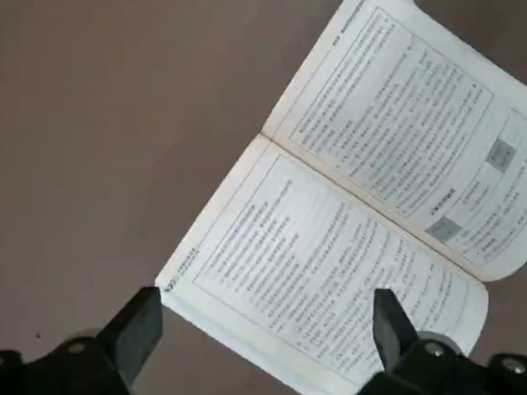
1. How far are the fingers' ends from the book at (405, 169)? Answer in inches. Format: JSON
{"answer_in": 6.9}
